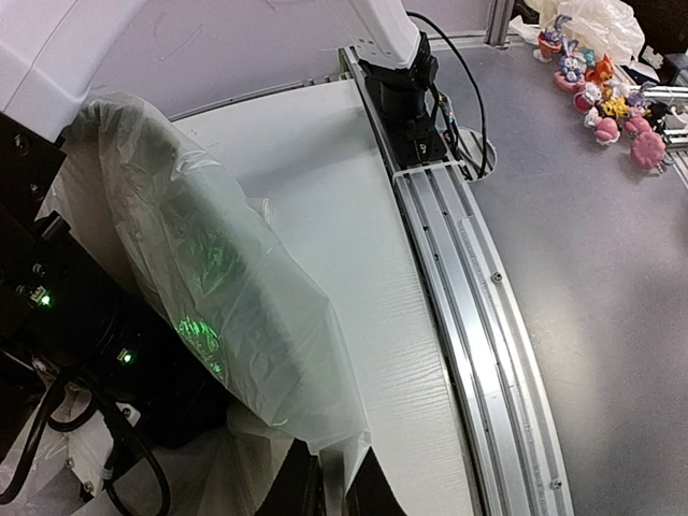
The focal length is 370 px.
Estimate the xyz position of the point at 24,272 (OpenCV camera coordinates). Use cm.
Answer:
(-11.2, 0.8, 9.9)

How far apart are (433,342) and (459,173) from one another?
22.6cm

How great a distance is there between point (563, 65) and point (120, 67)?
77.7 cm

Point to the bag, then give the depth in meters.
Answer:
(226, 301), 0.109 meters

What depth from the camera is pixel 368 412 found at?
355 mm

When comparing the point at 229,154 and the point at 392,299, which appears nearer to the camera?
the point at 392,299

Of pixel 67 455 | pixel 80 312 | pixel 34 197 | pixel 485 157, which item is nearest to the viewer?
pixel 34 197

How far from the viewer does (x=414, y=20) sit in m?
0.55

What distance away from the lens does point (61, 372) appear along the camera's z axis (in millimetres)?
133

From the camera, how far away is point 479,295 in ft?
1.27

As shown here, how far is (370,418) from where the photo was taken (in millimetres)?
352

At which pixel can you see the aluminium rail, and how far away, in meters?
[473,323], 0.376 meters

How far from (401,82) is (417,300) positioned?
260 millimetres

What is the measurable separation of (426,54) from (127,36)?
467 millimetres

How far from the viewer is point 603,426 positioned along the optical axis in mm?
302

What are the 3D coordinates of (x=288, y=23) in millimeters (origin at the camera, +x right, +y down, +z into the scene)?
(-75, -377, 521)

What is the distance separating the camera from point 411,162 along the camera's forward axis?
47.2cm

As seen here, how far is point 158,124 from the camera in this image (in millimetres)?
132

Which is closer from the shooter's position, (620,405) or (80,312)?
(80,312)
